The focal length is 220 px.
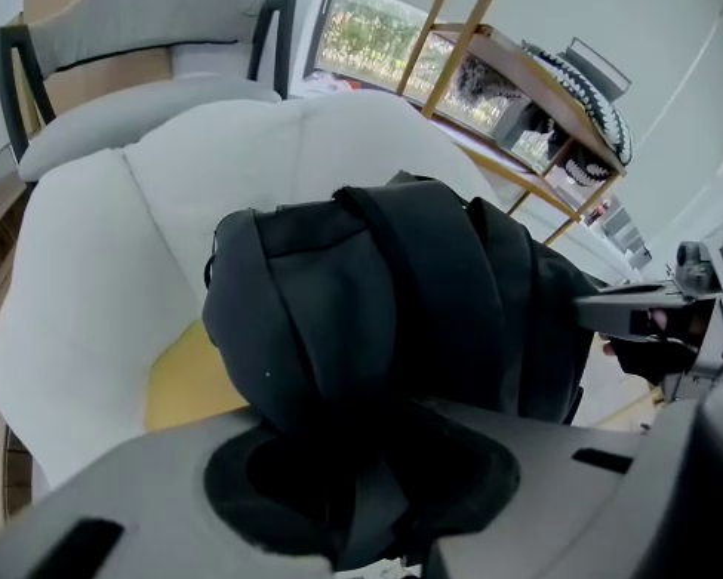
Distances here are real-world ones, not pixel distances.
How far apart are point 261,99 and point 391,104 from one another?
208 millimetres

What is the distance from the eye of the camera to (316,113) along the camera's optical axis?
27.0 centimetres

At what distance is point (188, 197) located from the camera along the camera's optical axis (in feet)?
0.740

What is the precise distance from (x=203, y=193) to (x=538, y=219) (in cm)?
127.0

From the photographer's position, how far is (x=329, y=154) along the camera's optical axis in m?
0.291

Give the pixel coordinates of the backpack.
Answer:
[371, 304]

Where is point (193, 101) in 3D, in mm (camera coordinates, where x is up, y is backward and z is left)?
(245, -192, 218)

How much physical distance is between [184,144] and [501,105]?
1174 millimetres

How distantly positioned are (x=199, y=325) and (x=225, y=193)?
0.675ft

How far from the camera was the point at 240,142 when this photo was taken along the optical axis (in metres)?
0.232

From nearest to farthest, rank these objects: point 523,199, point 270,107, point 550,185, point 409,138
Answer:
1. point 270,107
2. point 409,138
3. point 550,185
4. point 523,199

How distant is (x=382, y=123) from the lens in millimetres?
294

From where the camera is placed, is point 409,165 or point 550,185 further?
point 550,185

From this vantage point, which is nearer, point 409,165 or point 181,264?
point 181,264

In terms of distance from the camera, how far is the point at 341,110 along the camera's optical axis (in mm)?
276

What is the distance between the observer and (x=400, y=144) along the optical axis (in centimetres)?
30.6

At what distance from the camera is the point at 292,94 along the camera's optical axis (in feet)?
1.610

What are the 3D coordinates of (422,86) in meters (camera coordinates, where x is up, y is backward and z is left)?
(0.857, -0.729, -0.267)
